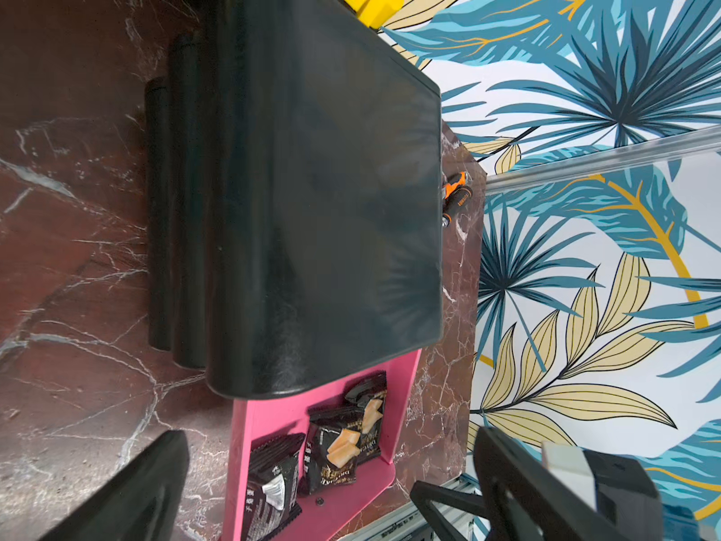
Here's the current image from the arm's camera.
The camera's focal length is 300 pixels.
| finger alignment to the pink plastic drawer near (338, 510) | Right: 1 centimetre, down: 20 centimetres |
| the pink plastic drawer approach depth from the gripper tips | 8 centimetres |
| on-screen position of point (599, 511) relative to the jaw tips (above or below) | Below |
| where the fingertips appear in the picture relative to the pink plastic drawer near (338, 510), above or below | Above |
